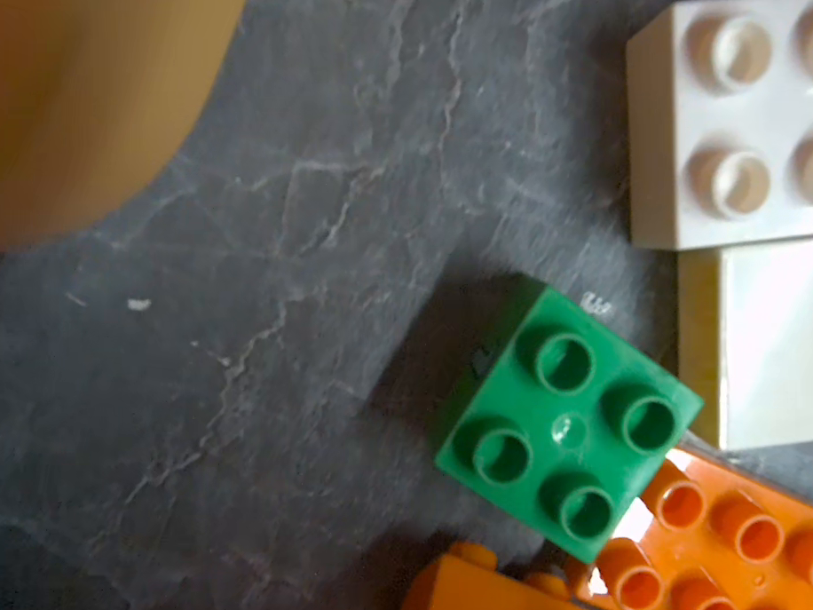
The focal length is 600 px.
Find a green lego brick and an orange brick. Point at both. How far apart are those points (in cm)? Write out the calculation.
Green lego brick: at (562, 419), depth ≈ 9.2 cm
Orange brick: at (734, 566), depth ≈ 11.1 cm
Gap across the image ≈ 4.4 cm
Depth gap = 11.1 − 9.2 = 1.9 cm
Straight-line distance = √(gap across the image² + depth gap²) = √(4.4² + 1.9²) = 4.8 cm
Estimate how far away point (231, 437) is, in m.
0.109
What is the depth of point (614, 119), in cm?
10.2
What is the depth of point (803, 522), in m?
0.110
